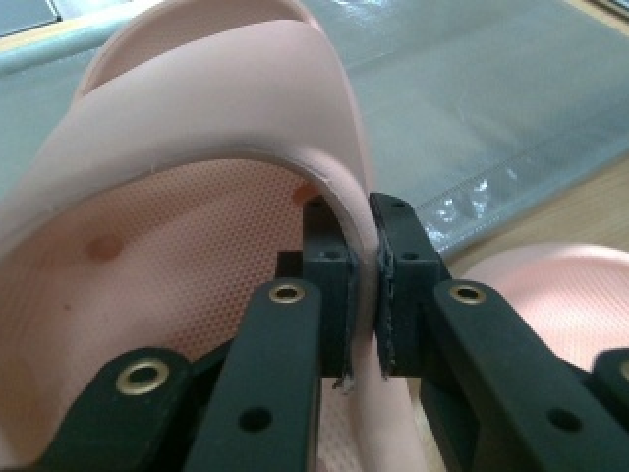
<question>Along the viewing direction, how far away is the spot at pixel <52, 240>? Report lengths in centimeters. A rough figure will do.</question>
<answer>11 cm, roughly.</answer>
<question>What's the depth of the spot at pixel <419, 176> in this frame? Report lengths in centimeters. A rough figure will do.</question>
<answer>Roughly 22 cm from the viewpoint.</answer>
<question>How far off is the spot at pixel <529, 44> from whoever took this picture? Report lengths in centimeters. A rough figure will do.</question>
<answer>Its depth is about 27 cm.</answer>
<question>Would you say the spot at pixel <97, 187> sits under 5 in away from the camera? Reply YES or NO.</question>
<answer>YES</answer>
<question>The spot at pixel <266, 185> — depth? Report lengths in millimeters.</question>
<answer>157 mm or so.</answer>
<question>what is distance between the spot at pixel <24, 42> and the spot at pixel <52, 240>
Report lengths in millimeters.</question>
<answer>It comes to 256 mm.</answer>
